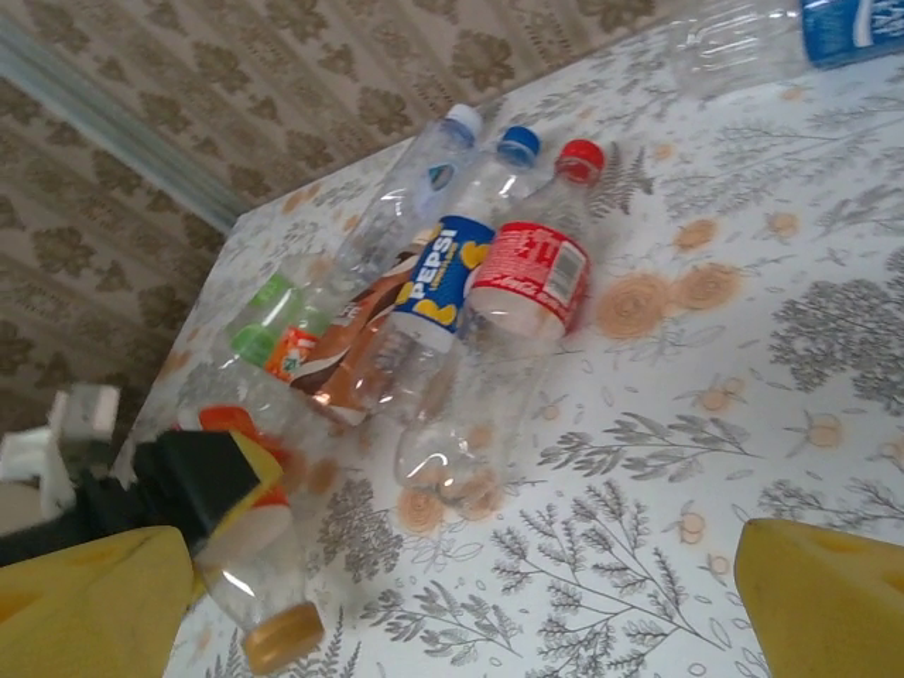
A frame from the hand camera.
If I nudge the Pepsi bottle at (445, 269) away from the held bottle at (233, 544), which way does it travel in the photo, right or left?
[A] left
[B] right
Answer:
[B]
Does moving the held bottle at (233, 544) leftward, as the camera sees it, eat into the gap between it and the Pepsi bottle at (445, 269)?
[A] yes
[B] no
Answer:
[B]
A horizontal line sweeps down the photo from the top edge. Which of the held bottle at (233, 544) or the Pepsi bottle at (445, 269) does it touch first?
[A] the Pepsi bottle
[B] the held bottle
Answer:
[A]
